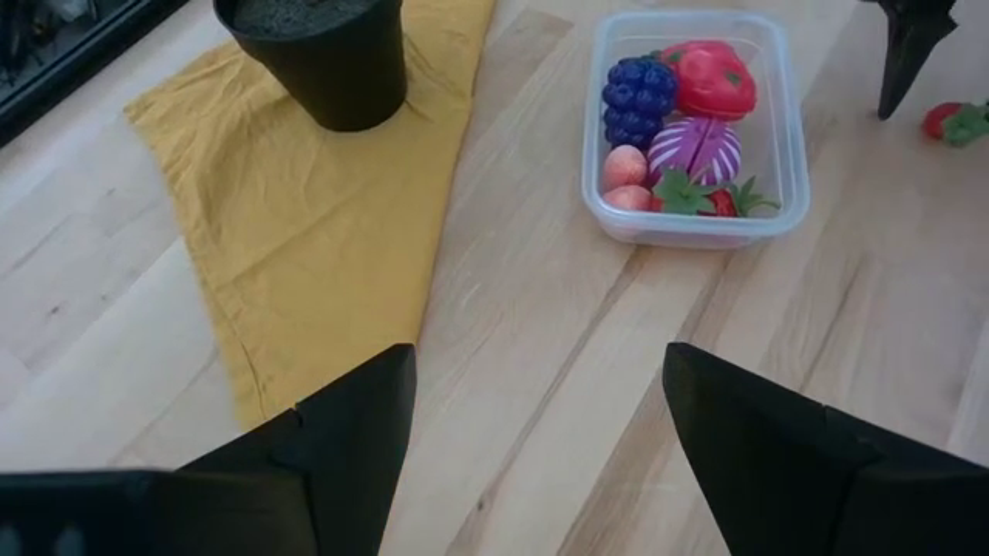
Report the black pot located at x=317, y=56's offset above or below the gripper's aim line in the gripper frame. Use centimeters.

up by 8.2 centimeters

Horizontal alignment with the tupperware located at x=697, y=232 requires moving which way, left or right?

right

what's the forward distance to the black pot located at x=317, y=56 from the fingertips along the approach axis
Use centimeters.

roughly 23.5 centimeters

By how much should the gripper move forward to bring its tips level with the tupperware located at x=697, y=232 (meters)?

roughly 0.162 meters

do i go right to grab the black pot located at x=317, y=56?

no

